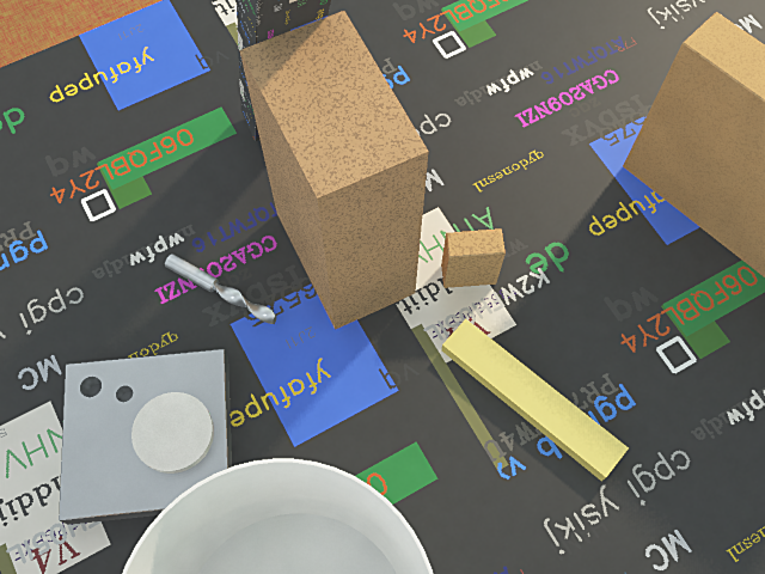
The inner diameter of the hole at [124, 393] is 1 centimetre.
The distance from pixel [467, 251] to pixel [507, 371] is 8 centimetres.
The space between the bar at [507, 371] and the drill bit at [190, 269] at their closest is 11 centimetres.
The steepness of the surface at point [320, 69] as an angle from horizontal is 0 deg.
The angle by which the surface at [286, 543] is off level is 0 deg.
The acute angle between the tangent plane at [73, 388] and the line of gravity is 89 deg.
